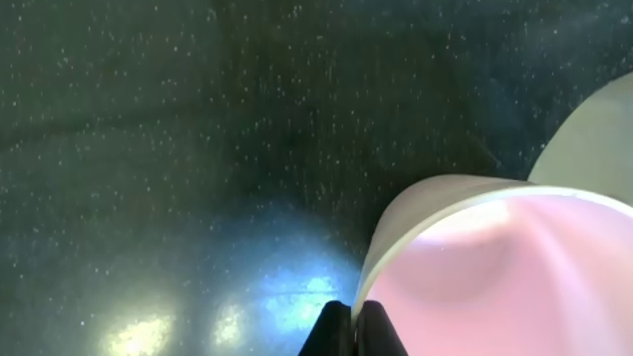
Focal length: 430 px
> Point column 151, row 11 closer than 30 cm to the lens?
Yes.
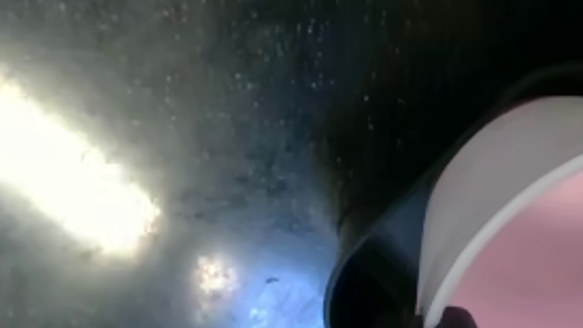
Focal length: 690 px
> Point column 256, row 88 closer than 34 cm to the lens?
Yes.
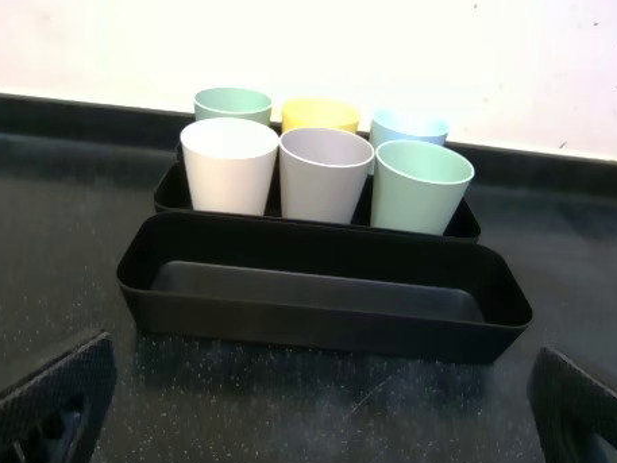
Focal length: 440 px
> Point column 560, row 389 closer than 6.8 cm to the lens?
No.
